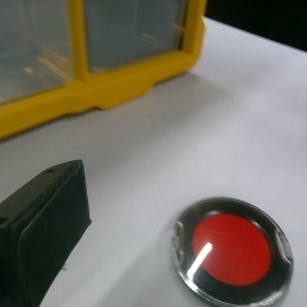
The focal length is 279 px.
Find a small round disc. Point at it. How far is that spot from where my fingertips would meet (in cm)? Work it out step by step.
Where the fingertips would meet: at (209, 171), depth ≈ 11.4 cm
Small round disc: at (232, 251), depth ≈ 14.2 cm
Ahead = object depth - fingertip depth = 14.2 - 11.4 = 2.8 cm
Right of the fingertips ≈ 1.4 cm
Down from the fingertips ≈ 4.3 cm
Total distance = √(ahead² + right² + down²) = √(2.8² + 1.4² + 4.3²) = 5.3 cm
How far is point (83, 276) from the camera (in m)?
0.127
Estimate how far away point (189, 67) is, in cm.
28.9
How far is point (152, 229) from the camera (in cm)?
15.1
